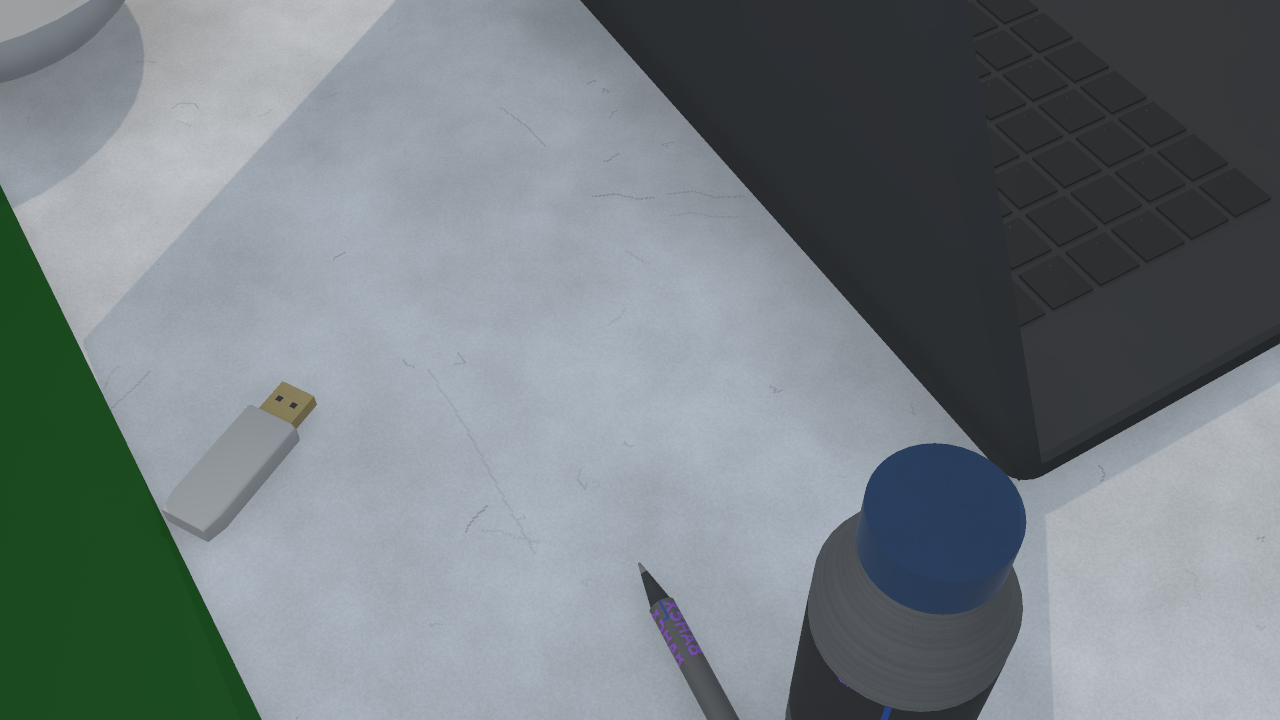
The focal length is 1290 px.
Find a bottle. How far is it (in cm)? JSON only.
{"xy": [914, 594], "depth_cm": 23.9}
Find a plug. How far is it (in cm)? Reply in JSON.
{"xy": [238, 463], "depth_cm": 36.8}
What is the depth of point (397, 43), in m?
0.49
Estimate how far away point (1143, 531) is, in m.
0.36
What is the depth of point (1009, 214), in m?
0.42
